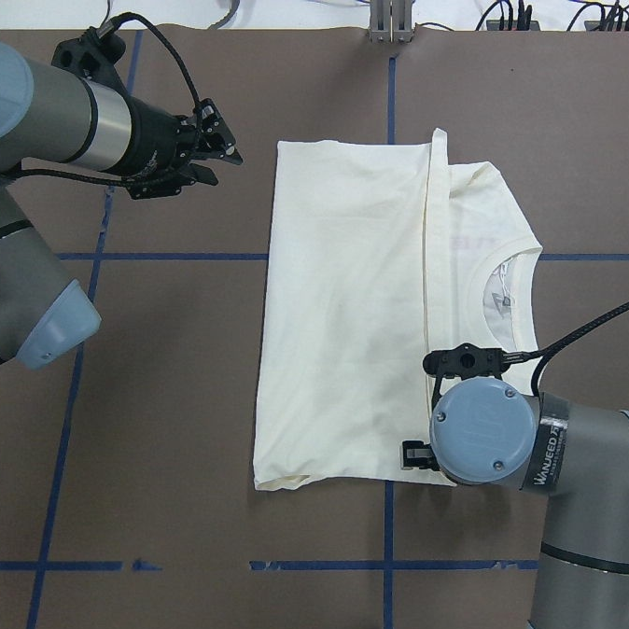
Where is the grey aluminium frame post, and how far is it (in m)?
(390, 20), 0.991 m
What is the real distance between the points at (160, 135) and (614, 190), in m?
0.625
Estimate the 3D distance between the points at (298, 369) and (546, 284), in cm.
35.3
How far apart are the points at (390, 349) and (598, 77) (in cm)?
55.6
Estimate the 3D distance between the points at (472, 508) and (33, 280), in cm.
52.4
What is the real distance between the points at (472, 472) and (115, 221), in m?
0.685
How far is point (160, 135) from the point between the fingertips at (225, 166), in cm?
15.6
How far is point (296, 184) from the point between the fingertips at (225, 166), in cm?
17.0
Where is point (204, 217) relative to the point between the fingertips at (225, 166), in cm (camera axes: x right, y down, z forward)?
-7.3, 3.2, 15.8
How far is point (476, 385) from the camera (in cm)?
48.2
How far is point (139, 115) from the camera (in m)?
0.593
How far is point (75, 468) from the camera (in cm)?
79.3
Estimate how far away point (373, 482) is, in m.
0.792
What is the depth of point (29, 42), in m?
1.026
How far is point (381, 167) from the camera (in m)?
0.945
